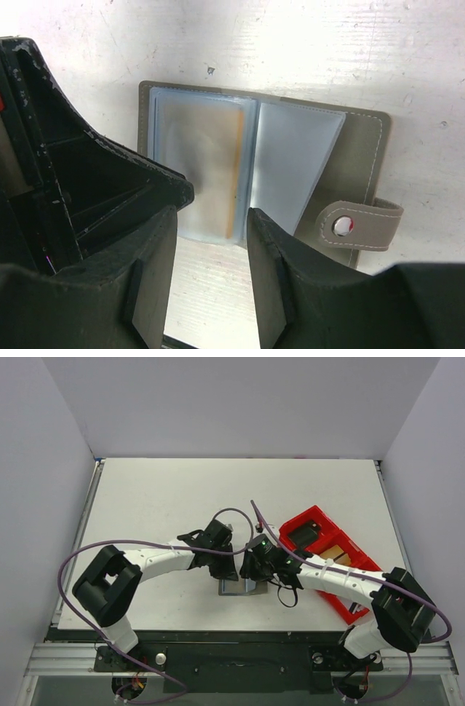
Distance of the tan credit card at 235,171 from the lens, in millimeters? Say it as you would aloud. one hundred ninety-nine millimetres
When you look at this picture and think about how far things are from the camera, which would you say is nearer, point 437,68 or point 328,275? point 328,275
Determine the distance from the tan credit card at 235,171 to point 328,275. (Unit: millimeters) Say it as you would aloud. one hundred thirty-four millimetres
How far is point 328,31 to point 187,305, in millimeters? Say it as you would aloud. two hundred twenty-one millimetres
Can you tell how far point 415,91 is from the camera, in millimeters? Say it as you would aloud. one hundred sixty-six millimetres
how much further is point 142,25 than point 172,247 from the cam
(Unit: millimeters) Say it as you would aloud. seventy-three millimetres
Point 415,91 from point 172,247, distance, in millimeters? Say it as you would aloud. one hundred forty-four millimetres
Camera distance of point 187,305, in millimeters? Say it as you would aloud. two hundred fifty-five millimetres
